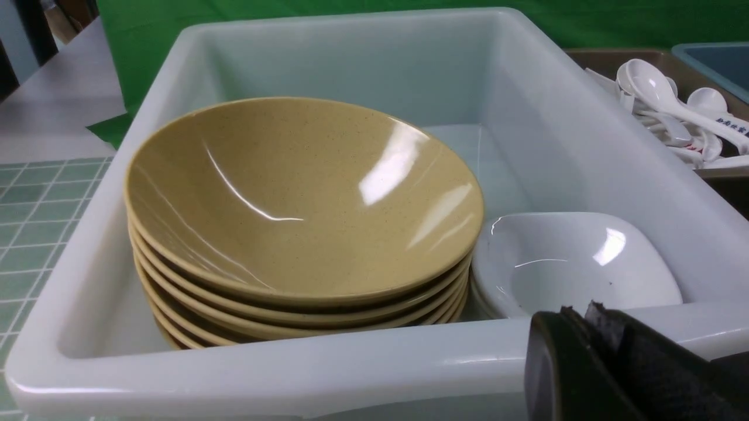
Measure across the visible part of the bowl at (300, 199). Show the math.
Physical size ≈ 21.2 cm
Edges: (127, 173), (478, 231)
Apparent size = √((478 - 127)² + (231 - 173)²) = 356 px
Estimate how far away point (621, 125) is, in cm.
42.7
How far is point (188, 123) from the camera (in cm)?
37.3
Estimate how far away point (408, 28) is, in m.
0.639
